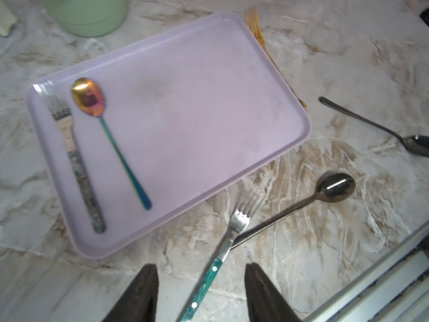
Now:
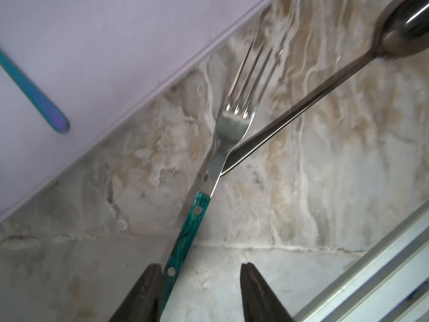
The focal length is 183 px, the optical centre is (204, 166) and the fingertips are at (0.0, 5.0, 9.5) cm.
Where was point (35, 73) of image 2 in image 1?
[139, 175]
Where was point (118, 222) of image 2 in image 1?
[166, 268]
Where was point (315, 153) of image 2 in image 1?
[282, 246]
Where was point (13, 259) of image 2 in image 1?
[100, 280]
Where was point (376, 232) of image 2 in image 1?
[315, 302]
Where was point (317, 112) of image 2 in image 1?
[285, 222]
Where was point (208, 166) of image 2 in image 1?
[223, 243]
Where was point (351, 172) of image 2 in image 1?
[302, 261]
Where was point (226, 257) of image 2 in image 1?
[226, 302]
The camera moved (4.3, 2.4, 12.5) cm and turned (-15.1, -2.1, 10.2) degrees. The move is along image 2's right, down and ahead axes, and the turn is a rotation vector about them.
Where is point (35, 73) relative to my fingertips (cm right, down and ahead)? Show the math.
Match in image 1: (139, 175)
Lens distortion: small
Without the rotation = (139, 175) rotated by (15.1, 2.1, -10.2) degrees = (144, 138)
Shift in x = 144 − 35 = 109 px
Pixels from centre = 144 − 204 = -60 px
Depth = (focal length × move right − pixels from centre × move ahead) ÷ shift = (183 × 4.3 − (-60) × 12.5) ÷ 109 = (786.9 − (-750)) ÷ 109 = 1536.9 ÷ 109 = 14.1 cm
Right of the camera ≈ -13.1 cm
Down from the camera ≈ -6.7 cm
Offset = (right, down, depth) − fingertips = (-13.1, -6.7, 14.1) − (0.0, 5.0, 9.5) = (-13.1, -11.7, 4.6) cm
Between the fingers? no
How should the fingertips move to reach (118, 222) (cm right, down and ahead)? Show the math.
Match in image 1: (166, 268)
Lens distortion: small
Without the rotation = (166, 268) rotated by (15.1, 2.1, -10.2) degrees = (189, 215)
Shift in x = 189 − 118 = 71 px
Pixels from centre = 189 − 204 = -15 px
Depth = (focal length × move right − pixels from centre × move ahead) ÷ shift = (183 × 4.3 − (-15) × 12.5) ÷ 71 = (786.9 − (-187.5)) ÷ 71 = 974.4 ÷ 71 = 13.7 cm
Right of the camera ≈ -6.4 cm
Down from the camera ≈ 3.9 cm
Offset = (right, down, depth) − fingertips = (-6.4, 3.9, 13.7) − (0.0, 5.0, 9.5) = (-6.4, -1.1, 4.2) cm
Between the fingers? no
